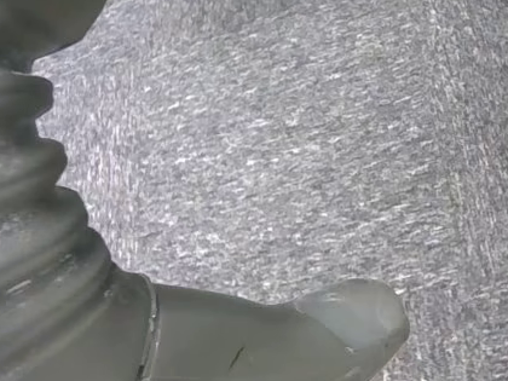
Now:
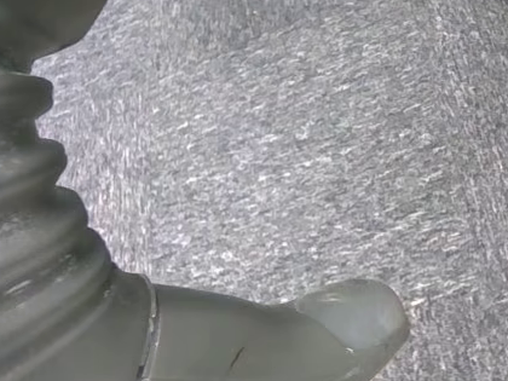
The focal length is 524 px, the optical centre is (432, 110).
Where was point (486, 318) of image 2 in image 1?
[464, 312]
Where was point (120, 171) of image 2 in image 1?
[110, 148]
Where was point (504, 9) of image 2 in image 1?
[499, 6]
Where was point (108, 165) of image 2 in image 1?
[98, 141]
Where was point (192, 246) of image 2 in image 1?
[179, 226]
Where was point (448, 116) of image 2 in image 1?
[437, 111]
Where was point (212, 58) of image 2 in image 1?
[205, 40]
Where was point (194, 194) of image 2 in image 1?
[182, 174]
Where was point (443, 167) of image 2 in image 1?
[429, 161]
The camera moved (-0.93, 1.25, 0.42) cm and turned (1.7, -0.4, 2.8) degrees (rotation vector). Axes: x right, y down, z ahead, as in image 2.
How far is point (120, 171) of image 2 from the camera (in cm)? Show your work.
Match in image 1: (110, 148)
Lens distortion: small
Corrected for the turn = (110, 148) rotated by (-1.7, 0.4, -2.8) degrees = (117, 179)
Disparity in y = 179 - 171 = 8 px, too small to triangulate
Depth by eye: about 83.4 cm
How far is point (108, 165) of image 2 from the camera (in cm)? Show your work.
Match in image 1: (98, 141)
Lens distortion: small
Corrected for the turn = (98, 141) rotated by (-1.7, 0.4, -2.8) degrees = (105, 173)
Disparity in y = 173 - 165 = 8 px, too small to triangulate
Depth by eye: about 84.4 cm
